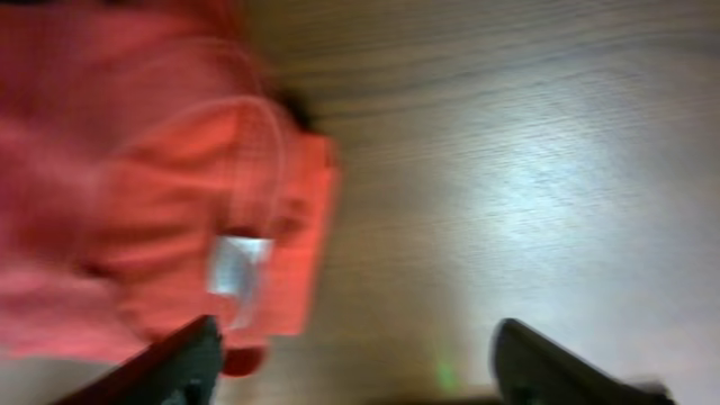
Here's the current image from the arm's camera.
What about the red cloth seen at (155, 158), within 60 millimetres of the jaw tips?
no
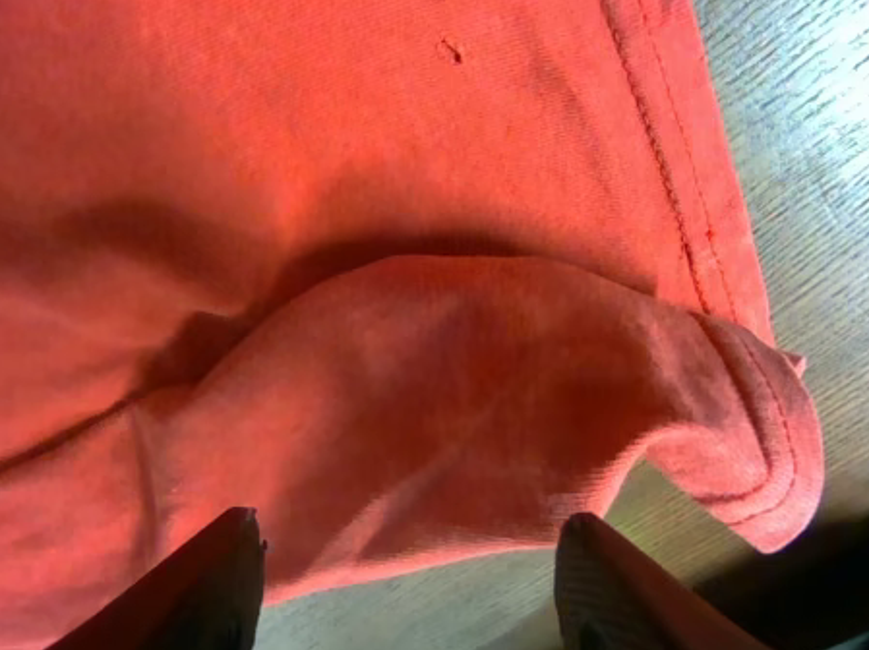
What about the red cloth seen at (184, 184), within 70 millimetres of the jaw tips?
no
